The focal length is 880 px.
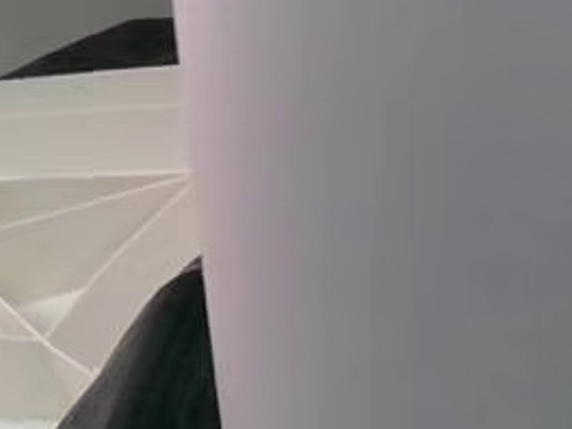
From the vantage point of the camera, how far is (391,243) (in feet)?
0.168

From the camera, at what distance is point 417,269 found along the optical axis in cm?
5.1

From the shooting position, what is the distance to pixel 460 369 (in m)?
0.052

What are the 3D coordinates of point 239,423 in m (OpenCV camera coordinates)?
(-0.003, 0.014, 0.060)

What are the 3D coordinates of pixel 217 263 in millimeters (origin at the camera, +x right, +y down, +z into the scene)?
(-4, 3, 59)

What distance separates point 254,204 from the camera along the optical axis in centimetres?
5.5

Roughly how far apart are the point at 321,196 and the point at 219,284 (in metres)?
0.011

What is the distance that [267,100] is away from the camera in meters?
0.054

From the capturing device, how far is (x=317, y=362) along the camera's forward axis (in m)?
0.054

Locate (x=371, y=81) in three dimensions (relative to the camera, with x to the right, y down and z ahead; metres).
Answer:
(0.005, -0.008, 0.051)

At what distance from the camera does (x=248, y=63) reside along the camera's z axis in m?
0.055

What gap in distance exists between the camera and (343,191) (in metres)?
0.052

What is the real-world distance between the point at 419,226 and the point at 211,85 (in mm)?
16

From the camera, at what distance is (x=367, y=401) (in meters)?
0.053
